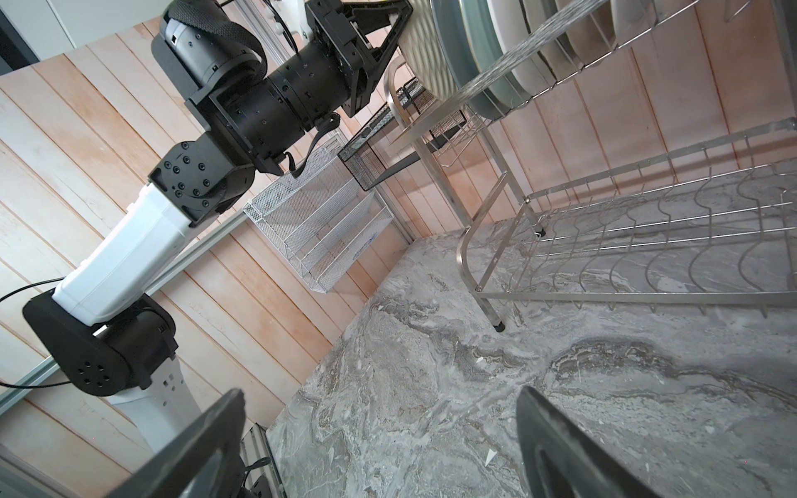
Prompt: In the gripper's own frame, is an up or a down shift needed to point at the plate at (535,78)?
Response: Up

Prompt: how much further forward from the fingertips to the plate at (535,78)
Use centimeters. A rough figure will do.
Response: 24 centimeters

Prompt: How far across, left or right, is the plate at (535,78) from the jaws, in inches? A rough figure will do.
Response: Right: 6 inches

